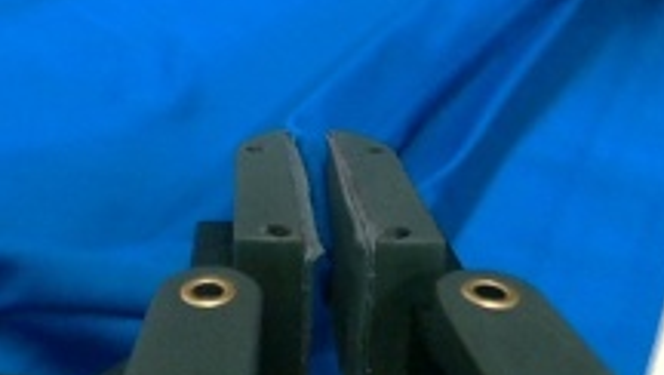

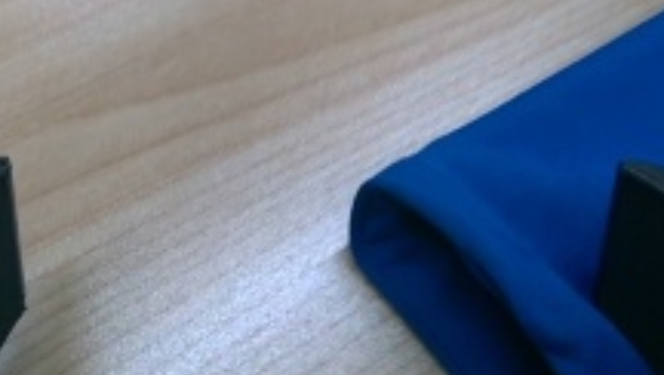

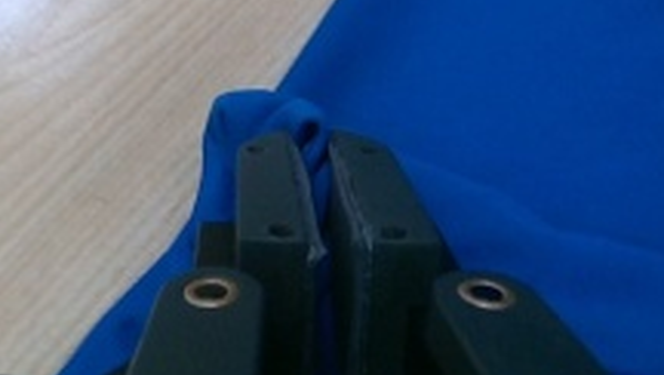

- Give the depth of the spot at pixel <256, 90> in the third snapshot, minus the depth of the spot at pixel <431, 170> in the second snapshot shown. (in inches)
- 1.2 in
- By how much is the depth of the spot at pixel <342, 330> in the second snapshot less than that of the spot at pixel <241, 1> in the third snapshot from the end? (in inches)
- 3.0 in
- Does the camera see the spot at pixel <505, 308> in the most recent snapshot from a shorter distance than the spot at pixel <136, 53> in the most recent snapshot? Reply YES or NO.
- YES
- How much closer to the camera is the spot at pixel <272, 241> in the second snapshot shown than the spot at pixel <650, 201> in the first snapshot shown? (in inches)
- 2.3 in
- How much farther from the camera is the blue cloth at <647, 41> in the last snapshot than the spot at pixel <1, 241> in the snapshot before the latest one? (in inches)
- 1.6 in
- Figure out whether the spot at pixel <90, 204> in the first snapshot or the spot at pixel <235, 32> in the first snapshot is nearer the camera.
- the spot at pixel <90, 204> in the first snapshot
